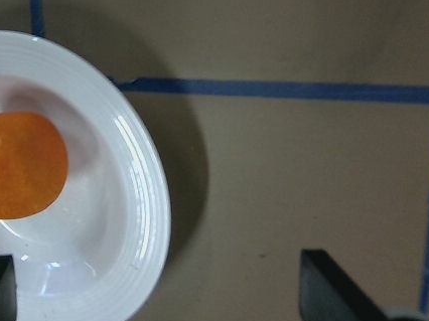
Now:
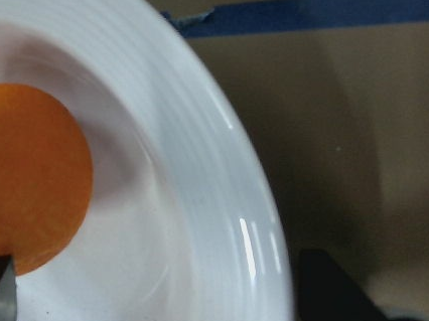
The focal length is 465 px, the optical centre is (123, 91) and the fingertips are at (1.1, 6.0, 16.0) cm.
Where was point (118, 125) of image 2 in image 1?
[82, 134]
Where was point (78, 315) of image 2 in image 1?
[48, 244]
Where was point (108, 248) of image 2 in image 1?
[70, 202]
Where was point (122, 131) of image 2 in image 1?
[84, 137]
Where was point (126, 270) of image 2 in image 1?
[81, 214]
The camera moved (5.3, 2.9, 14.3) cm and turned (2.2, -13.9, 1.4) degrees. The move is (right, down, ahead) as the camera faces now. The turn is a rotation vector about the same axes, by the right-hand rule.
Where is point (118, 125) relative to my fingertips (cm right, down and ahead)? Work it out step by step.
Same point in image 1: (82, 134)
Lens distortion: small
Without the rotation = (82, 134) rotated by (-2.2, 13.9, -1.4) degrees = (197, 152)
Parallax in x = 197 - 118 = 79 px
Pixels from centre = 197 - 123 = 74 px
Depth = (focal length * move right - pixels from centre * move ahead) / parallax = (465 * 5.3 - 74 * 14.3) / 79 = (2464.5 - 1058.2) / 79 = 1406.3 / 79 = 17.8 cm
Right of the camera = (x - centre x) * depth / focal length = (118 - 123) * 17.8 / 465 = -0.2 cm
Down from the camera = (y - centre y) * depth / focal length = (125 - 91) * 17.8 / 465 = 1.3 cm
From the fingertips = (right, down, depth) - fingertips = (-0.2, 1.3, 17.8) - (1.1, 6.0, 16.0) = (-1.3, -4.7, 1.8) cm
Between the fingers? no
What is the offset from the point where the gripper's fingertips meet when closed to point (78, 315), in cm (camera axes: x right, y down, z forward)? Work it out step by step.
Same point in image 1: (48, 244)
Lens distortion: small
Without the rotation = (48, 244) rotated by (-2.2, 13.9, -1.4) degrees = (165, 263)
Parallax in x = 165 - 78 = 87 px
Pixels from centre = 165 - 123 = 42 px
Depth = (focal length * move right - pixels from centre * move ahead) / parallax = (465 * 5.3 - 42 * 14.3) / 87 = (2464.5 - 600.6) / 87 = 1863.9 / 87 = 21.4 cm
Right of the camera = (x - centre x) * depth / focal length = (78 - 123) * 21.4 / 465 = -2.1 cm
Down from the camera = (y - centre y) * depth / focal length = (315 - 91) * 21.4 / 465 = 10.3 cm
From the fingertips = (right, down, depth) - fingertips = (-2.1, 10.3, 21.4) - (1.1, 6.0, 16.0) = (-3.2, 4.3, 5.4) cm
Between the fingers? no
